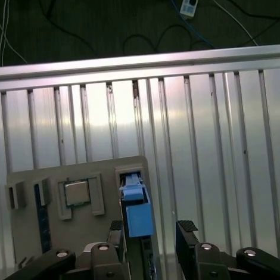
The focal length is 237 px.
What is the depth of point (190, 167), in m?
0.36
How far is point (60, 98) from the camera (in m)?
0.36
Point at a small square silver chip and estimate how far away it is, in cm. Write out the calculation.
Pixel: (78, 192)
Edges: (75, 181), (78, 204)
Size in the image = sqrt((78 - 75)^2 + (204 - 181)^2) = 23 px
Actual size ≈ 3.3 cm
Distance from the camera = focal length * actual size / size in the image = 237 * 3.3 / 23 = 34.0 cm
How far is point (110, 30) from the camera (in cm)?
119.9
